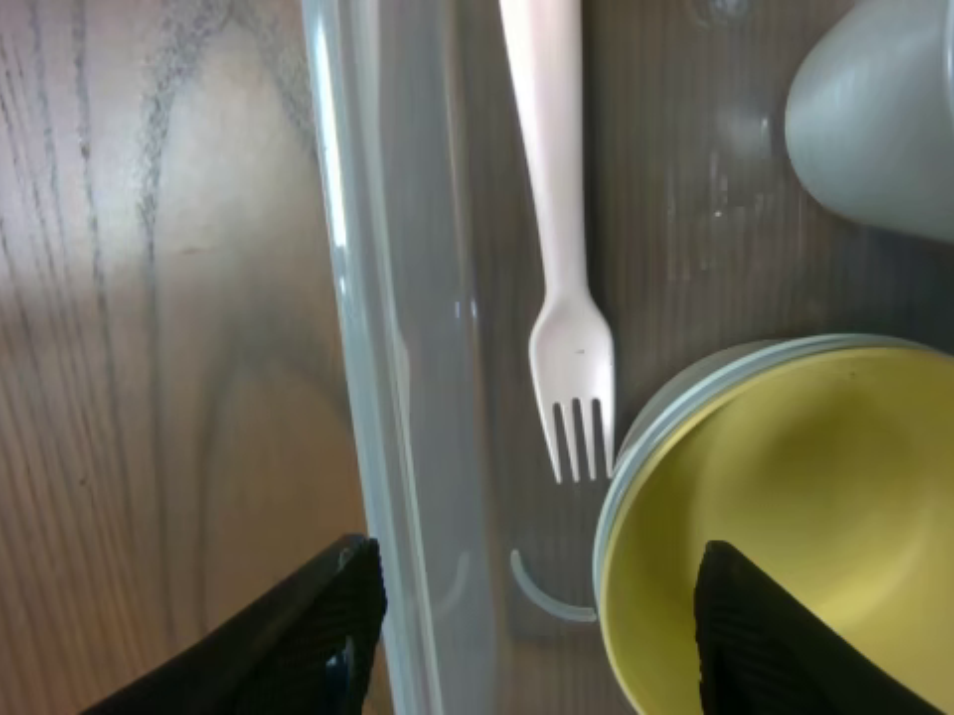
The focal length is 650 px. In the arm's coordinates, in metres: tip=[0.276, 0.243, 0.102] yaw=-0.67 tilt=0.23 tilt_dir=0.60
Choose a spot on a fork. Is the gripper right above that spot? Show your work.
Fork: pixel (569, 344)
Going straight down, the gripper lands at: (508, 390)
Offset right in the image ≈ 0.018 m
Offset up in the image ≈ 0.016 m
Image right, in the arm's axes = (cos(yaw), sin(yaw)) = (cos(-0.67), sin(-0.67)) = (0.784, -0.621)
Image up, in the arm's axes = (-sin(yaw), cos(yaw)) = (0.621, 0.784)
Move = offset right · image right + offset up · image up = 0.018 · (0.784, -0.621) + 0.016 · (0.621, 0.784) = (0.024, 0.001) m
Target = tip + move = (0.276, 0.243) + (0.024, 0.001) = (0.300, 0.244) m
Length of the move = √(0.024² + 0.001²) = 0.024 m
Lined up (within 0.02 m)? 0.024 ≥ 0.02, so no
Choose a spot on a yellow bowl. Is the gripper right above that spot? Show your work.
Yellow bowl: pixel (875, 465)
Going straight down, the gripper lands at: (508, 390)
Offset right in the image ≈ 0.112 m
Offset up in the image ≈ -0.021 m
Image right, in the arm's axes = (cos(yaw), sin(yaw)) = (cos(-0.67), sin(-0.67)) = (0.784, -0.621)
Image up, in the arm's axes = (-sin(yaw), cos(yaw)) = (0.621, 0.784)
Move = offset right · image right + offset up · image up = 0.112 · (0.784, -0.621) + (-0.021) · (0.621, 0.784) = (0.075, -0.086) m
Target = tip + move = (0.276, 0.243) + (0.075, -0.086) = (0.351, 0.157) m
Length of the move = √(0.075² + (-0.086)²) = 0.114 m
Lined up (within 0.02 m)? 0.114 ≥ 0.02, so no
